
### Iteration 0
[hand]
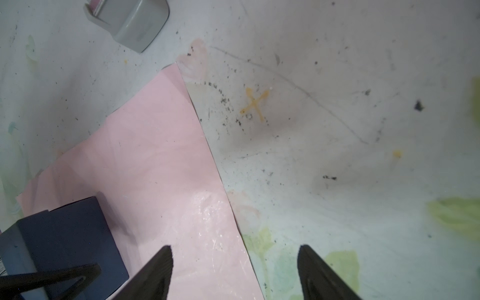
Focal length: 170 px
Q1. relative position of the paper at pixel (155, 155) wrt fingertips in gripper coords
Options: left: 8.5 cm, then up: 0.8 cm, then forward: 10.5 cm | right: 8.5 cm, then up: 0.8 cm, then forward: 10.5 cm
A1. left: 8.5 cm, then up: 0.8 cm, then forward: 10.5 cm

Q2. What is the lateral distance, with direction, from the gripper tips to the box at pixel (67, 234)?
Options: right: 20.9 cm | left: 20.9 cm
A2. left: 20.9 cm


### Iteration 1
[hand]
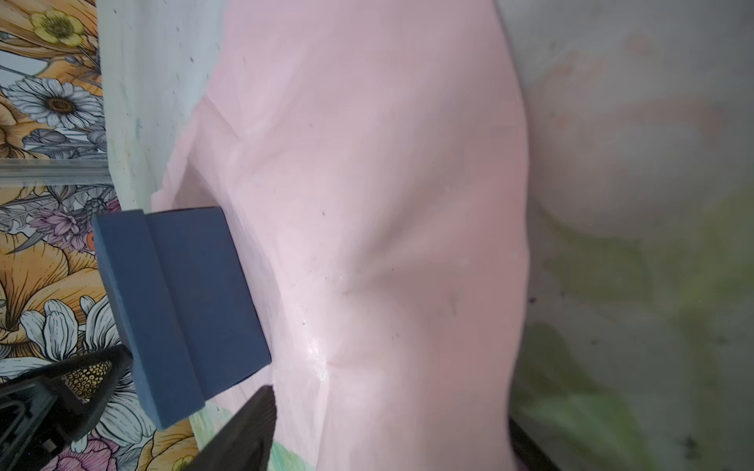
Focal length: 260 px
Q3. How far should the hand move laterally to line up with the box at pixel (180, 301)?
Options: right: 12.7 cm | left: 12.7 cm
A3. left: 12.7 cm

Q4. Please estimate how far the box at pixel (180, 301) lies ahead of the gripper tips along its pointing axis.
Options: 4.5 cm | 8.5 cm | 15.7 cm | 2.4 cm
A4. 8.5 cm

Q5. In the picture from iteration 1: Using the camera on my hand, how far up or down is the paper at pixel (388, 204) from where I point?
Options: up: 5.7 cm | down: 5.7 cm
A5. up: 5.7 cm


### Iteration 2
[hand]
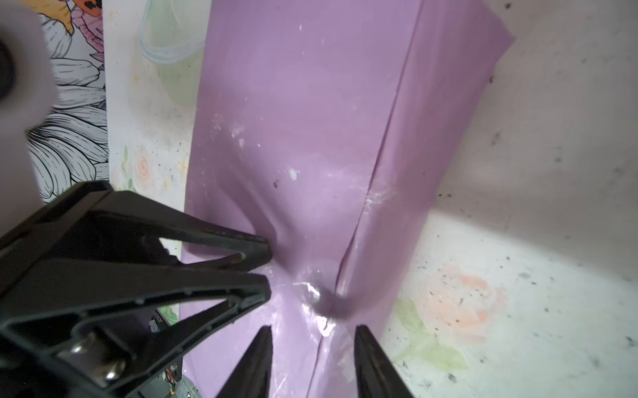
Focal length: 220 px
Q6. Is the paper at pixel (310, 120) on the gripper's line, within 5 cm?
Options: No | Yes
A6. No

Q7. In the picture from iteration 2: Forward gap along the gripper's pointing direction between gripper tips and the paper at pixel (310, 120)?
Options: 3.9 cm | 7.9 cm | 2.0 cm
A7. 3.9 cm

